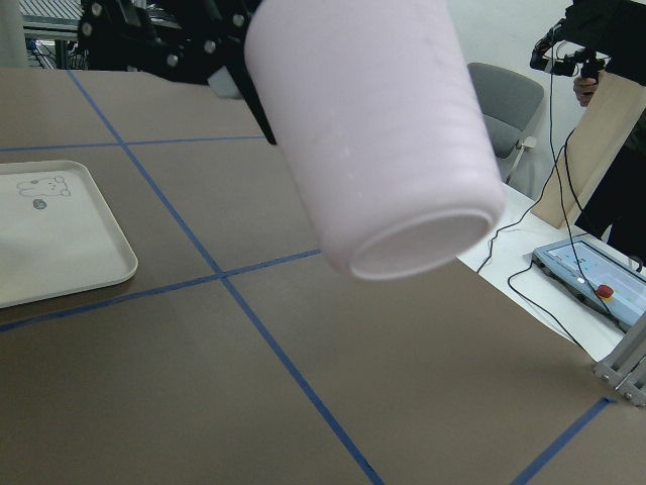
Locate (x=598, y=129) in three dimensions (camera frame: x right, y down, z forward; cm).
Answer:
(67.6, -27.4, 115.0)

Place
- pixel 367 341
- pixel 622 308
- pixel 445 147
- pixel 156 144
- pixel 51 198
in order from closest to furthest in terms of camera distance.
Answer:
pixel 445 147
pixel 367 341
pixel 51 198
pixel 156 144
pixel 622 308

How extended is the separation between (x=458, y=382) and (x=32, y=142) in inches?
30.49

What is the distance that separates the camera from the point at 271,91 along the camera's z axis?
0.572ft

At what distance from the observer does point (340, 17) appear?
15.7 cm

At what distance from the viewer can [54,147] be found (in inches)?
31.47

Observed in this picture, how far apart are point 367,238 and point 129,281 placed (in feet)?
1.61

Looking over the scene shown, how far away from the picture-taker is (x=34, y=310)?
50.7cm

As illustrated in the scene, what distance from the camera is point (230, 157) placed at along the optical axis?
92.8 cm

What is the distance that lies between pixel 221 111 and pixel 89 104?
0.28m

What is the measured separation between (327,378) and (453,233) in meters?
0.38

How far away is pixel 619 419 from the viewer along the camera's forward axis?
57.9cm

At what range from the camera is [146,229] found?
0.67 metres

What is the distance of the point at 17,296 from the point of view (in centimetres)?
51.5

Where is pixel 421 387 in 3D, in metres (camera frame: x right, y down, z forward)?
(0.114, 0.172, 0.546)

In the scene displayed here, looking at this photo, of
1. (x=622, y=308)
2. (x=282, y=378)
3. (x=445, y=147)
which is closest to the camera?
(x=445, y=147)

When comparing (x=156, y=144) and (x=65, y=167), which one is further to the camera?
(x=156, y=144)

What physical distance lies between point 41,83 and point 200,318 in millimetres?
777

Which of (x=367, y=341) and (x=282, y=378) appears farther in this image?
(x=367, y=341)

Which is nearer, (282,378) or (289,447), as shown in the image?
(289,447)

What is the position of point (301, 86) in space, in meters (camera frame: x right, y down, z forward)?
(-0.008, -0.054, 0.164)

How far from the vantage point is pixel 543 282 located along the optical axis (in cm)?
102.0

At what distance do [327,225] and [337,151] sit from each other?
0.03 meters
